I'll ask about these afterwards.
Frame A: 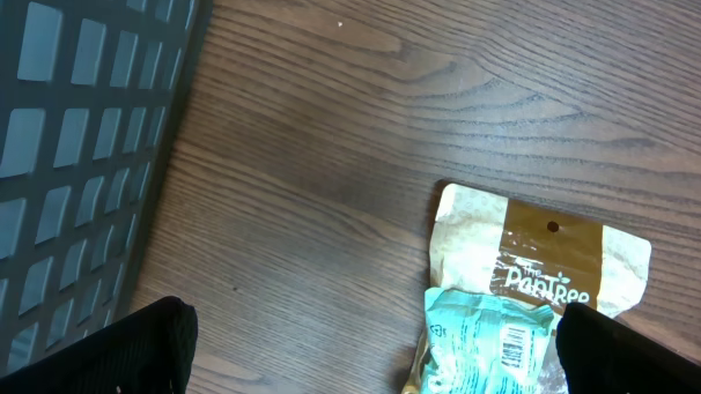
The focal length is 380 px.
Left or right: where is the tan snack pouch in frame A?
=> right
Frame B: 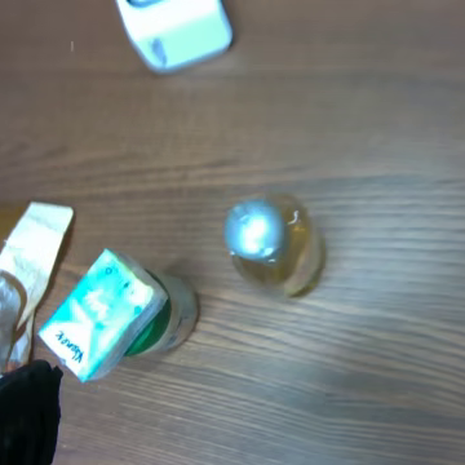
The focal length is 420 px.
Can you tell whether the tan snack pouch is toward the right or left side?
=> left
